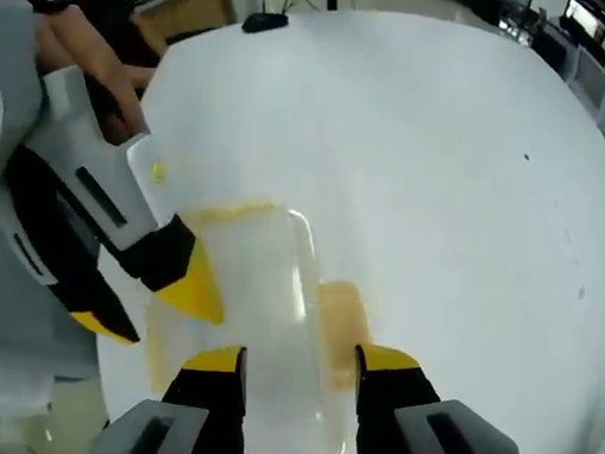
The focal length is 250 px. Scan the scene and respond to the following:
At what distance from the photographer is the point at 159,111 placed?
1.053ft

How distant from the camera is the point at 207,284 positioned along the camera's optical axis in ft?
0.331

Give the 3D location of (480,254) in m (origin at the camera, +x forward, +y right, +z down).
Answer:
(0.204, 0.178, 0.028)

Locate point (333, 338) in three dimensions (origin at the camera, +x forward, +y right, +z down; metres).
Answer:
(0.190, 0.025, 0.090)

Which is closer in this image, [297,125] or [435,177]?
[435,177]

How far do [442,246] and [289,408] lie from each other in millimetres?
198

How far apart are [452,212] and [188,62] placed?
1.674 ft

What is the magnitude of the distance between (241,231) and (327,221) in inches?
3.15

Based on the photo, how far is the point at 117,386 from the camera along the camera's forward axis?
173 millimetres

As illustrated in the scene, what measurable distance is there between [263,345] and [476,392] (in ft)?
0.674

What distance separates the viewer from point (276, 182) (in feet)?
0.817

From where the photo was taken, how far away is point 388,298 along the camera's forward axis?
0.650 ft

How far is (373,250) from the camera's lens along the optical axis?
8.48 inches

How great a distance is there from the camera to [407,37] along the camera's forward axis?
1.231ft

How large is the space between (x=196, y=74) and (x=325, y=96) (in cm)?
24.2

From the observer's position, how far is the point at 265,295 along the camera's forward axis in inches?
8.15

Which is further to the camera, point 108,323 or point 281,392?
point 281,392

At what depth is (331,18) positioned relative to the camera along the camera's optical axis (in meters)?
0.418

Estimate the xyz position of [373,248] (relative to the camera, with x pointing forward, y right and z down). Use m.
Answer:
(0.216, 0.063, 0.019)

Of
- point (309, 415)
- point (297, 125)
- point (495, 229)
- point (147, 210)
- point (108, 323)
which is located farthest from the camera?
point (297, 125)

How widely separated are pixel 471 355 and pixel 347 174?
217mm

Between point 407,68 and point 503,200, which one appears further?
point 407,68

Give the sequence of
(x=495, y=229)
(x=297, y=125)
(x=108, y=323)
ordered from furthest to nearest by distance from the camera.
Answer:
(x=297, y=125) → (x=495, y=229) → (x=108, y=323)
